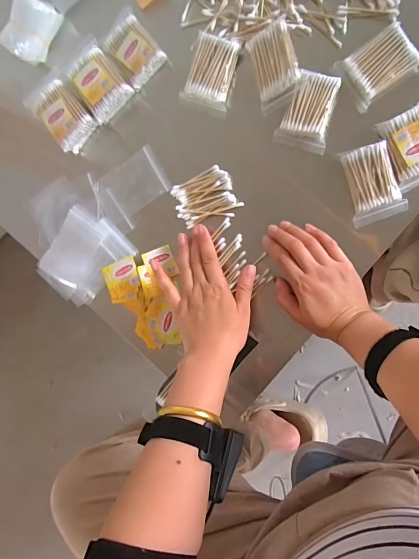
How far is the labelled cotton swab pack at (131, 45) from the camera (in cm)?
47.6
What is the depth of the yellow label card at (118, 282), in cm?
49.1
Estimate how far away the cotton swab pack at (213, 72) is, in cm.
45.5
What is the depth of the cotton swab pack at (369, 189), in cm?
43.6
